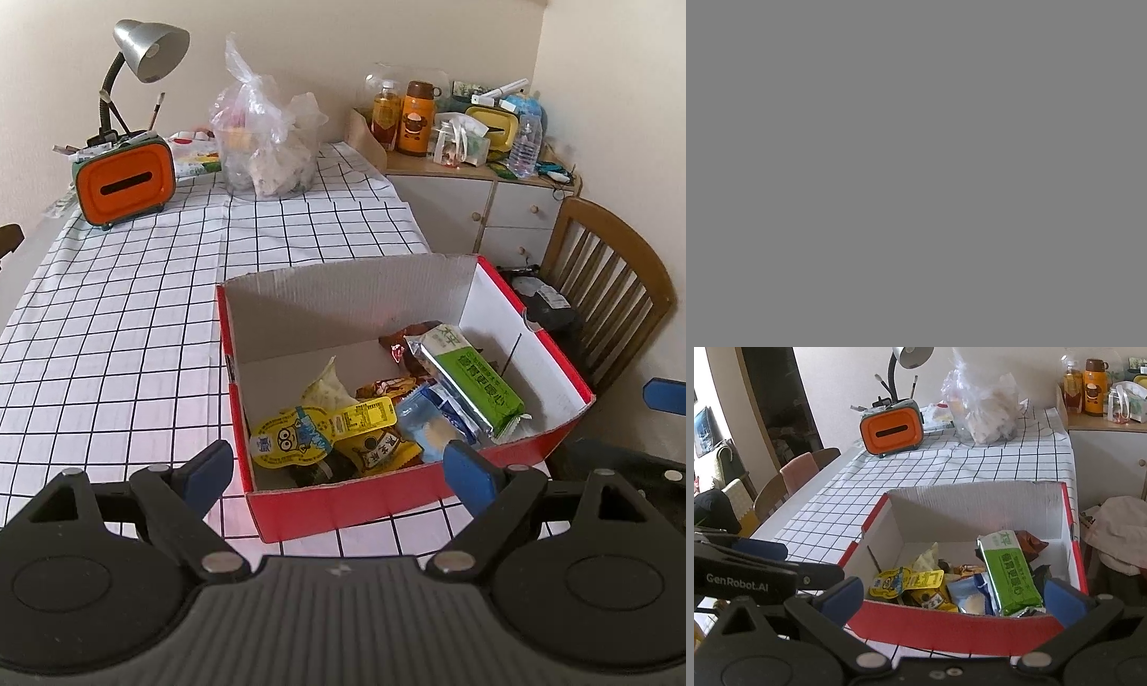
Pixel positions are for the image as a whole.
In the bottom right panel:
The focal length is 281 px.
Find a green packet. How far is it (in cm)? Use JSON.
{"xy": [1012, 574], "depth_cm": 29.8}
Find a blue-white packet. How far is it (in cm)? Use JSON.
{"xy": [972, 596], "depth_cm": 31.8}
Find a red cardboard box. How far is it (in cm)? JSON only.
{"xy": [954, 625], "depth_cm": 25.4}
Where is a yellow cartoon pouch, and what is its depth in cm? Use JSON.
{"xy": [890, 581], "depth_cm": 36.6}
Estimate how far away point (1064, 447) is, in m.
0.694
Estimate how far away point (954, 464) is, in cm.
72.0
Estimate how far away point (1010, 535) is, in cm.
33.7
